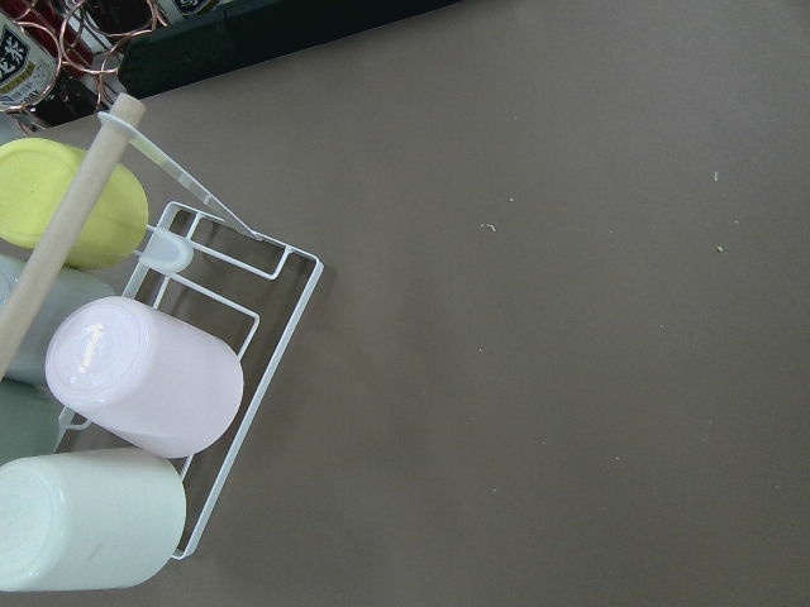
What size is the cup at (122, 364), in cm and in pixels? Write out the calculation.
Real span ≈ 10.0 cm
Edges: (57, 332), (231, 419)
Apparent span = √((231 − 57)² + (419 − 332)²) = 195 px
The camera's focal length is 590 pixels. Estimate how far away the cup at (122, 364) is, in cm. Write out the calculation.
Distance = focal length × real span / apparent span = 590 × 10.0 / 195 = 30.3 cm
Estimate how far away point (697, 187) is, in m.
0.42
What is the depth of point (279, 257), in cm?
44.8
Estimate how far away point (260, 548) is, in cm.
40.4
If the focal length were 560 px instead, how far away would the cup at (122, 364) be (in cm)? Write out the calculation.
Distance = focal length × real span / apparent span = 560 × 10.0 / 195 = 28.7 cm
